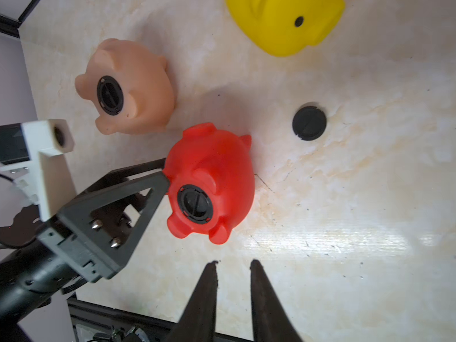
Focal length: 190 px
What are the components, in inches, of the vector that starts at the fingertips and ends at the peach-pink piggy bank? Use camera axes x forward, y right, z up.
Answer:
(5.3, -5.1, 5.5)
How far and in which direction is the yellow pig from the gripper's fingertips? Give it as x, y, z in inches using camera axes x forward, y right, z up.
Answer:
(2.6, 1.7, 6.2)
